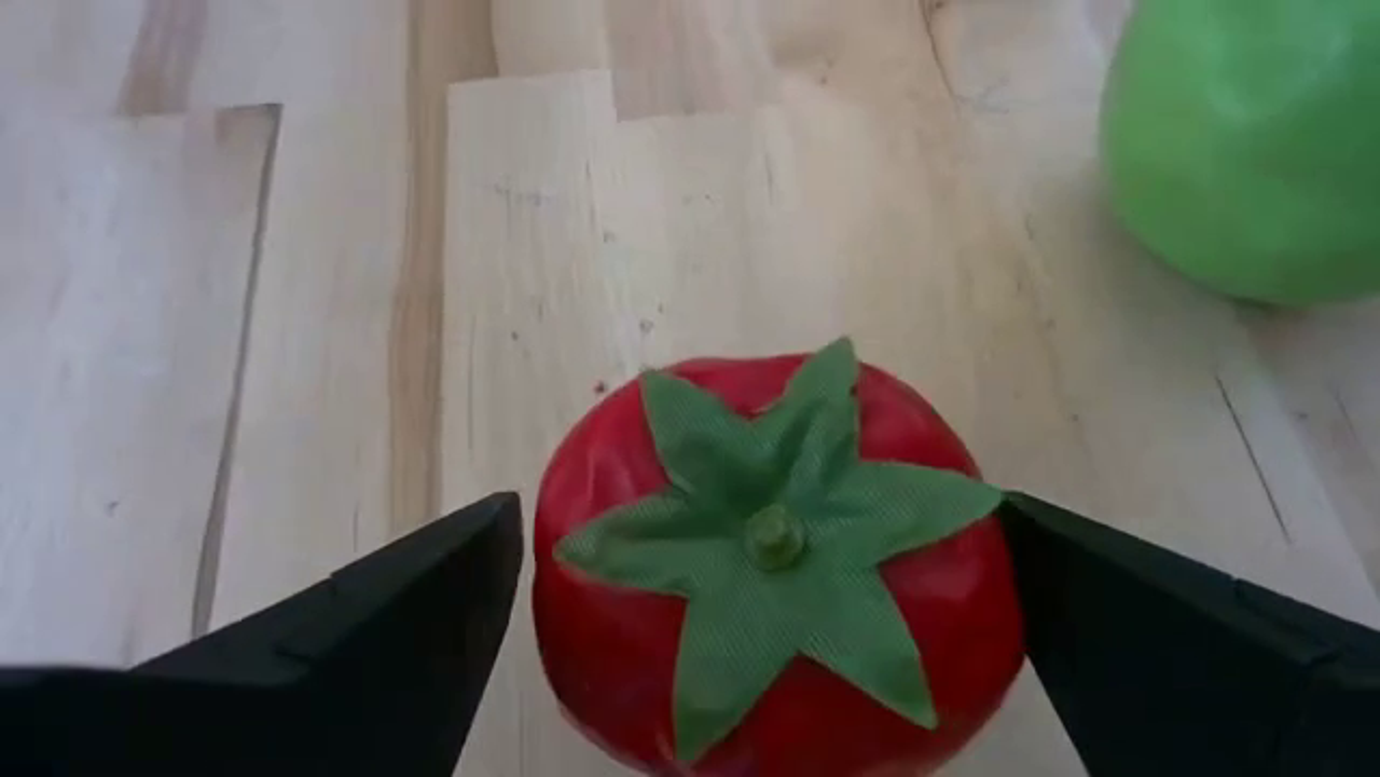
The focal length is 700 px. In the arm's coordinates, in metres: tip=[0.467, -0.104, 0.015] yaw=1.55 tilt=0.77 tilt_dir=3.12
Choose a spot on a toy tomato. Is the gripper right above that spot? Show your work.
Toy tomato: at (773, 594)
Where the gripper would land: (760, 517)
Offset right in the image ≈ -0.002 m
Offset up in the image ≈ -0.017 m
Image right, in the arm's axes = (cos(yaw), sin(yaw)) = (cos(1.55), sin(1.55)) = (0.021, 1.000)
Image up, in the arm's axes = (-sin(yaw), cos(yaw)) = (-1.000, 0.021)
Move = offset right · image right + offset up · image up = -0.002 · (0.021, 1.000) + (-0.017) · (-1.000, 0.021) = (0.017, -0.002) m
Target = tip + move = (0.467, -0.104) + (0.017, -0.002) = (0.484, -0.106) m
Distance to move = √(0.017² + (-0.002)²) = 0.017 m
Lined up (within 0.02 m)? 0.017 < 0.02, so yes
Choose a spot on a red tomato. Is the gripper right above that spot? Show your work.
Red tomato: at (816, 732)
Where the gripper would land: (760, 517)
Offset right in the image ≈ 0.003 m
Offset up in the image ≈ -0.030 m
Image right, in the arm's axes = (cos(yaw), sin(yaw)) = (cos(1.55), sin(1.55)) = (0.021, 1.000)
Image up, in the arm's axes = (-sin(yaw), cos(yaw)) = (-1.000, 0.021)
Move = offset right · image right + offset up · image up = 0.003 · (0.021, 1.000) + (-0.030) · (-1.000, 0.021) = (0.030, 0.002) m
Target = tip + move = (0.467, -0.104) + (0.030, 0.002) = (0.497, -0.102) m
Distance to move = √(0.030² + 0.002²) = 0.030 m
Lined up (within 0.02 m)? 0.030 ≥ 0.02, so no
